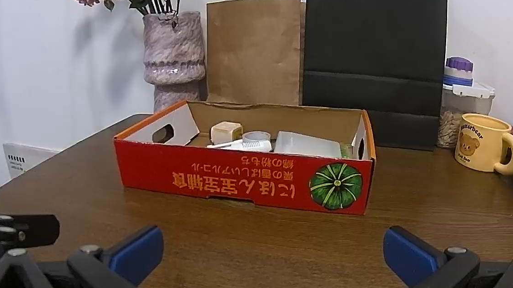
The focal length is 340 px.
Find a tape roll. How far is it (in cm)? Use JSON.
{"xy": [257, 136], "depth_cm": 57.1}
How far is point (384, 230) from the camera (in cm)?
34.9
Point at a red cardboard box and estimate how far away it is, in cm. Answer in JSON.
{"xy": [247, 180], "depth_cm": 38.7}
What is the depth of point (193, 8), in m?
0.707
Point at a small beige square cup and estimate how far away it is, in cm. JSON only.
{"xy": [226, 132], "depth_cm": 56.8}
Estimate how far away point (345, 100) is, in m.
0.590
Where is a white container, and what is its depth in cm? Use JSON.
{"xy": [306, 144], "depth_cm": 42.7}
